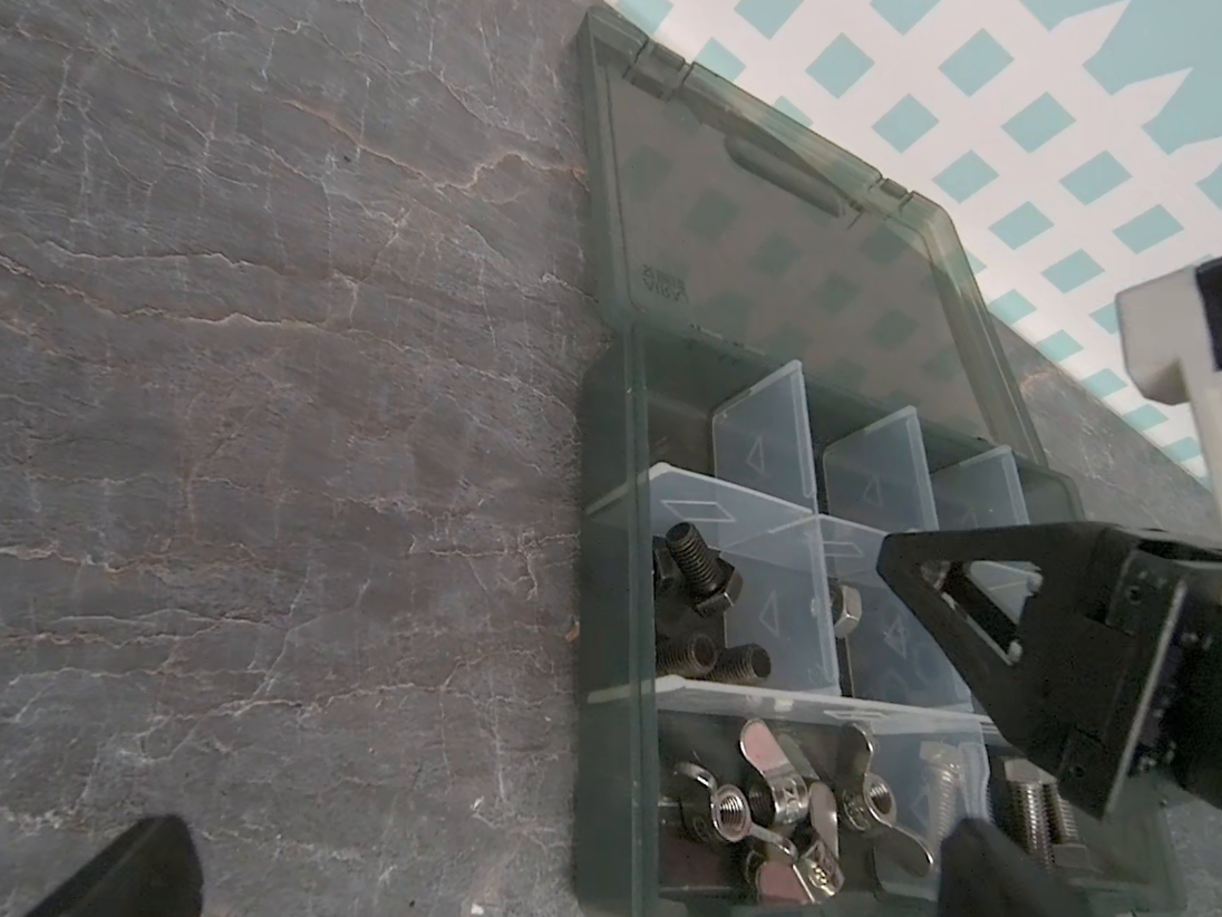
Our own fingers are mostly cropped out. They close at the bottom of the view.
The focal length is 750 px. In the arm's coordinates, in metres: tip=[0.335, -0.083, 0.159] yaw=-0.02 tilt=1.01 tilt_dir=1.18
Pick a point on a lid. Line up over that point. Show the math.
Lid: pixel (755, 234)
Where the gripper would land: (280, 846)
Error right in the image ≈ 0.214 m
Error up in the image ≈ 0.284 m
Image right, in the arm's axes = (cos(yaw), sin(yaw)) = (cos(-0.02), sin(-0.02)) = (1.000, -0.020)
Image up, in the arm's axes = (-sin(yaw), cos(yaw)) = (0.020, 1.000)
Move = error right × image right + error up × image up = 0.214 × (1.000, -0.020) + 0.284 × (0.020, 1.000) = (0.220, 0.280) m
New position = tip + move = (0.335, -0.083) + (0.220, 0.280) = (0.555, 0.197) m
Length of the move = √(0.220² + 0.280²) = 0.356 m
Lined up already (within 0.02 m)? 0.356 ≥ 0.02, so no
